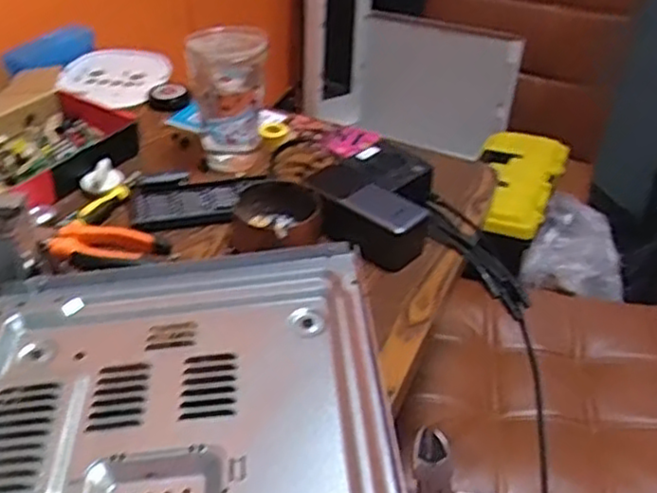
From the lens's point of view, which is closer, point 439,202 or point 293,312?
point 293,312

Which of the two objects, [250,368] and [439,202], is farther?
[439,202]

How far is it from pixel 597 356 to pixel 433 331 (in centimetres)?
24.8

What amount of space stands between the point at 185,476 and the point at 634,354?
792 millimetres

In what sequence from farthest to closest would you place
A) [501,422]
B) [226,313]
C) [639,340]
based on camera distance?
[639,340]
[501,422]
[226,313]

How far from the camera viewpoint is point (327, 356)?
1.615 feet

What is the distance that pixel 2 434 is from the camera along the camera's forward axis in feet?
1.47

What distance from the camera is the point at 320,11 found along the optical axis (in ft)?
5.46

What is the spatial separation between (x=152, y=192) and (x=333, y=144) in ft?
0.82

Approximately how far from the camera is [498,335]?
1039mm

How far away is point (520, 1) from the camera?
1479mm

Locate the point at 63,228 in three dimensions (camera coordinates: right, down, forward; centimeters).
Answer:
(-26.1, -1.8, 69.0)

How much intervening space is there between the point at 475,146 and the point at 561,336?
51.0cm

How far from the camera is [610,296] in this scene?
114.7 cm

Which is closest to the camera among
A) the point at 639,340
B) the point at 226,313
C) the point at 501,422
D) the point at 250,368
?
the point at 250,368

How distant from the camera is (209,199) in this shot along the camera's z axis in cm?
74.3

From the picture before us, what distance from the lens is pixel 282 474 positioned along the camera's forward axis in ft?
1.38

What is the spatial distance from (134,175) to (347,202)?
0.25 meters

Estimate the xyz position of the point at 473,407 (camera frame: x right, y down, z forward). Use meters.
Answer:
(0.190, 0.211, 0.921)

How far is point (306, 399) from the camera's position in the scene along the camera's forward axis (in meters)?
0.47

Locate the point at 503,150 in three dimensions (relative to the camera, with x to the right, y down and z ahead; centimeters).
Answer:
(29.6, -16.2, 118.3)

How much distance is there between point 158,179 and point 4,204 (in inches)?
7.89

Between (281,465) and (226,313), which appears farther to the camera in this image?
(226,313)
